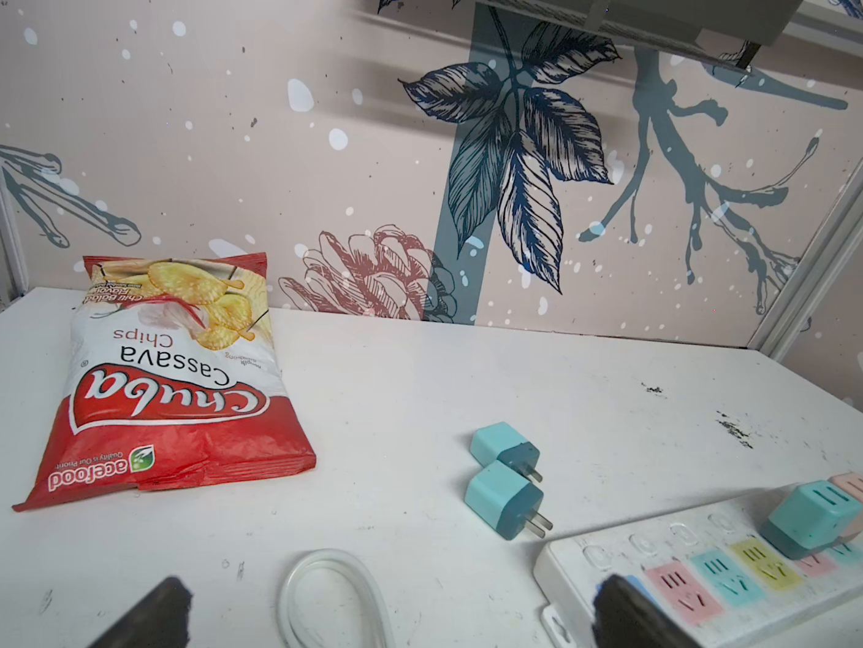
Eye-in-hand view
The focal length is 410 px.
What lateral offset do the fingertips have to make up to be aligned with the teal plug at pixel <504, 499>?
Options: 87 mm to the left | 87 mm to the right
87 mm to the right

What lateral offset do the fingertips have to make up to be aligned with the white power strip at pixel <721, 581>?
Options: 218 mm to the right | 218 mm to the left
218 mm to the right

How far must you still advance to be level with the white power strip at pixel <721, 581>?
Options: 196 mm | 68 mm | 333 mm | 116 mm
116 mm

How far away along the pointing direction is the teal plug at pixel <504, 499> from the gripper fingertips?
Options: 95 mm | 165 mm
165 mm

